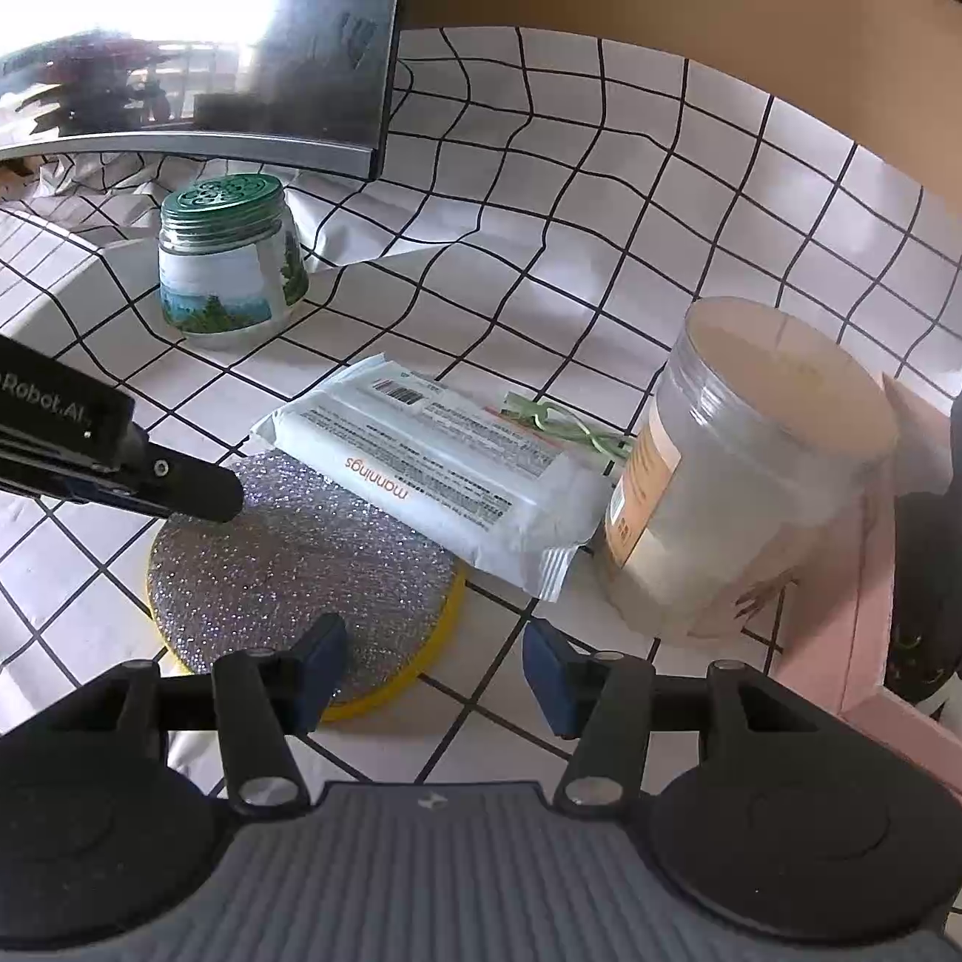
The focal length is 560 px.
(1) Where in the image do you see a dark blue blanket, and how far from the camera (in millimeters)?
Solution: I don't see any dark blue blanket in this image.
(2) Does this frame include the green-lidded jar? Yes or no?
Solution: Yes.
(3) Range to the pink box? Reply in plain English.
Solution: Around 113 mm.
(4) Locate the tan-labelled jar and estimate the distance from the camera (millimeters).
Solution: (742, 474), 125 mm
